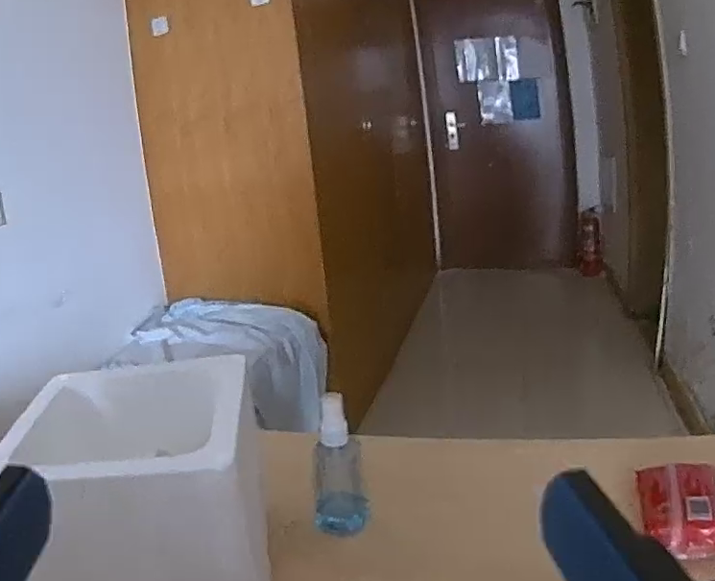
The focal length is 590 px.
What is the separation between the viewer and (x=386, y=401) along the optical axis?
2353 millimetres

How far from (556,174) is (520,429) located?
7.842 ft

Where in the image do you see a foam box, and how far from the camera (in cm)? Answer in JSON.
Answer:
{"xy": [150, 513], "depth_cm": 31.4}

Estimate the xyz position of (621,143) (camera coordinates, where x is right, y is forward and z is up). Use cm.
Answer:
(147.4, 295.8, 80.6)

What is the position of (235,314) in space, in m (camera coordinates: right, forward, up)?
(-0.379, 1.809, -0.075)

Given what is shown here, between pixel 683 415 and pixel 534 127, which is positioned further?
pixel 534 127

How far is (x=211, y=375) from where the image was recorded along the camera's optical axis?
18.26 inches

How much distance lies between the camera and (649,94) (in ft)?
8.272

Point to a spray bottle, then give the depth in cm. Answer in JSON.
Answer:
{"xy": [339, 479], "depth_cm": 47.2}

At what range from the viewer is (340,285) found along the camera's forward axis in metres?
1.983

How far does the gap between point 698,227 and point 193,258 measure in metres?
1.741

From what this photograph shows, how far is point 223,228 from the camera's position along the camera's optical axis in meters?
1.853

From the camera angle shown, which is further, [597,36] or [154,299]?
[597,36]

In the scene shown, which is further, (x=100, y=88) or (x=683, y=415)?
(x=683, y=415)

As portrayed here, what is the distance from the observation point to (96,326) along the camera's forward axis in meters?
1.606

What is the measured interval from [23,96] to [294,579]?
4.651ft

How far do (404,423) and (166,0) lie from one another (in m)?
1.716

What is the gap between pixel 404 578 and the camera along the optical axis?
16.47 inches

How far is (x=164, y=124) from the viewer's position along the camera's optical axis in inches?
70.67
